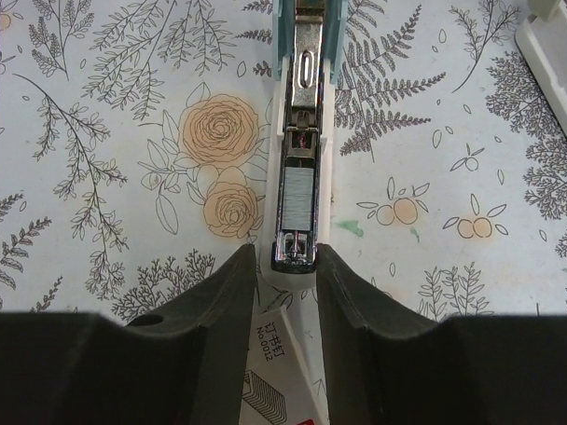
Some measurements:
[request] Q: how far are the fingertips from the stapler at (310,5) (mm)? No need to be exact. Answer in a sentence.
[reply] I'd put it at 99mm.
